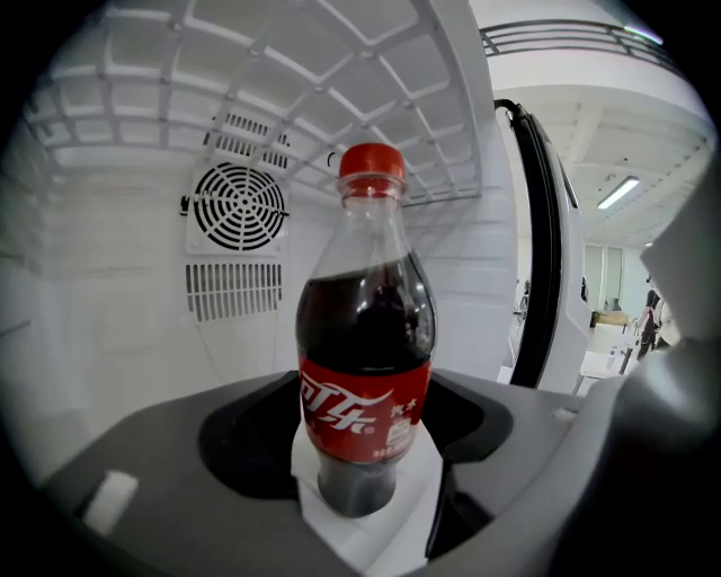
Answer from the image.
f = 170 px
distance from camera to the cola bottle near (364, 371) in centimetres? 5.0 centimetres
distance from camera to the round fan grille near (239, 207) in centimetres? 11.4 centimetres
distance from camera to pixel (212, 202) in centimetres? 9.8 centimetres
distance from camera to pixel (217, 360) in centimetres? 11.9 centimetres
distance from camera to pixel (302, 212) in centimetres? 17.2 centimetres
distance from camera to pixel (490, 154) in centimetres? 13.7 centimetres
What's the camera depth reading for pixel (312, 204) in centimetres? 18.1 centimetres
